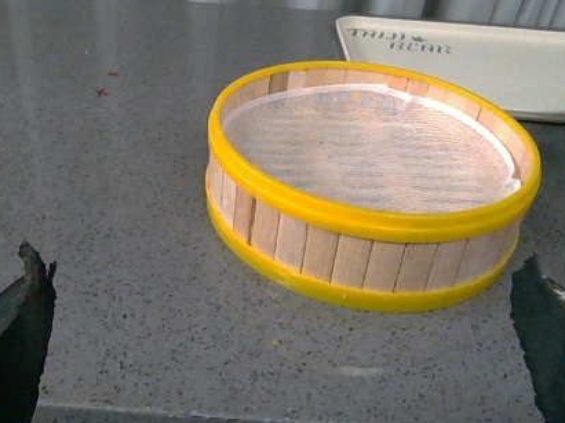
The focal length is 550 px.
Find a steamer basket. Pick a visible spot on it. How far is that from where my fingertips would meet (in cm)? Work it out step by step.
Where the fingertips would meet: pixel (276, 288), depth ~ 10.2 cm
Steamer basket: pixel (346, 254), depth ~ 29.8 cm
Forward = object depth - fingertip depth = 29.8 - 10.2 = 19.6 cm
Right of the fingertips ~ 5.5 cm
Down from the fingertips ~ 2.3 cm
Straight-line distance = sqrt(forward**2 + right**2 + down**2) = sqrt(19.6**2 + 5.5**2 + 2.3**2) = 20.5 cm
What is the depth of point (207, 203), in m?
0.378
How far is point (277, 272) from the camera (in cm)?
32.3
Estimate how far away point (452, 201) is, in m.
0.360
